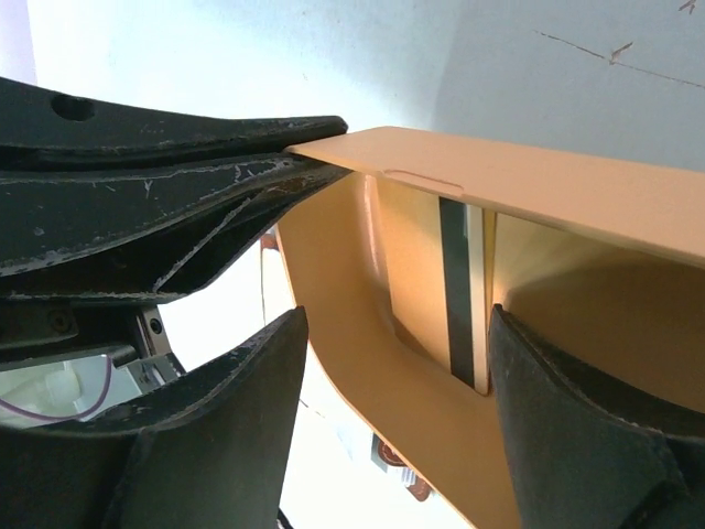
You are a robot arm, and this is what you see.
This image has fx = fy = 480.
### camera to the spot at pixel (x=77, y=60) distance pls
Along the camera's viewing axis, the spot at pixel (x=77, y=60) is 54.5 centimeters out.

### What is the depth separation between the spot at pixel (x=589, y=21) and the spot at pixel (x=453, y=382), the farther of the two?
The difference in camera distance, the spot at pixel (x=453, y=382) minus the spot at pixel (x=589, y=21), is 3.9 centimeters.

### Measure the straight-line distance from the spot at pixel (x=216, y=497) to the spot at pixel (x=77, y=60).
From the spot at pixel (x=216, y=497) to the spot at pixel (x=77, y=60) it is 60.1 centimeters.

### how far is it the spot at pixel (x=453, y=382) to the spot at pixel (x=269, y=216)
From the spot at pixel (x=453, y=382) to the spot at pixel (x=269, y=216) it is 9.3 centimeters.

### Compute the depth of the spot at pixel (x=282, y=233) in camera coordinates.
The spot at pixel (x=282, y=233) appears at a camera distance of 18.0 centimeters.

### I'd like to know which is nearer the camera: the spot at pixel (x=269, y=216) or the spot at pixel (x=216, y=497).
Measured from the camera, the closer of the spot at pixel (x=269, y=216) and the spot at pixel (x=216, y=497) is the spot at pixel (x=216, y=497).

### distance from camera to the spot at pixel (x=299, y=368)?
The spot at pixel (x=299, y=368) sits 13.9 centimeters from the camera.

